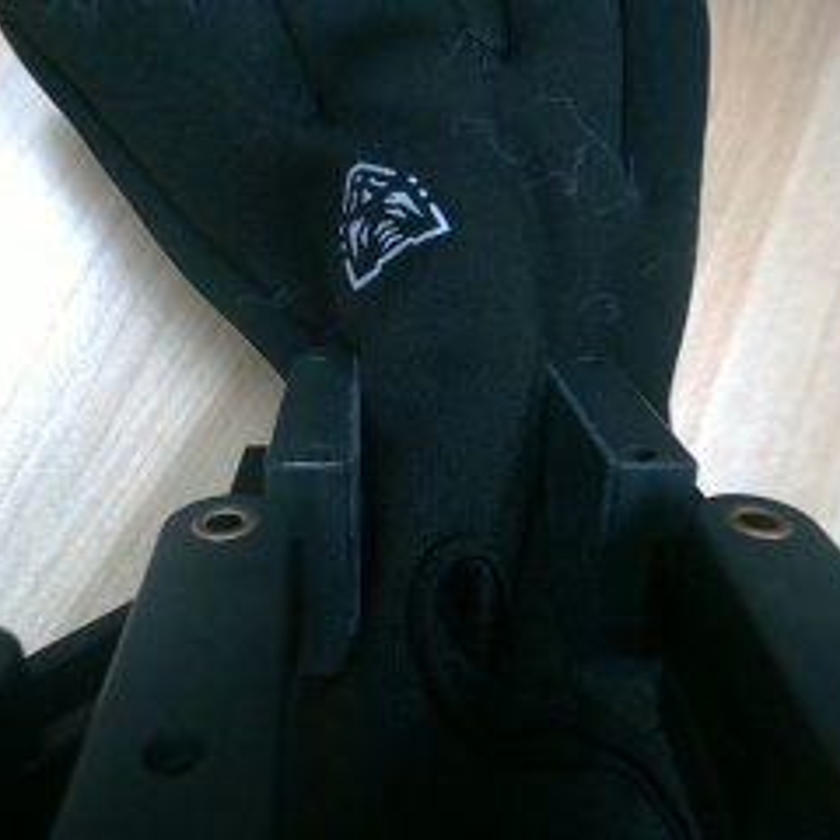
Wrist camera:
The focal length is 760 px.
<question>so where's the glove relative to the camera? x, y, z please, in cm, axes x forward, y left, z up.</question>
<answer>(10.2, -0.1, 3.4)</answer>
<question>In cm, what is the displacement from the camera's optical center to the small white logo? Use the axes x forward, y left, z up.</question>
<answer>(10.1, 0.0, 2.7)</answer>
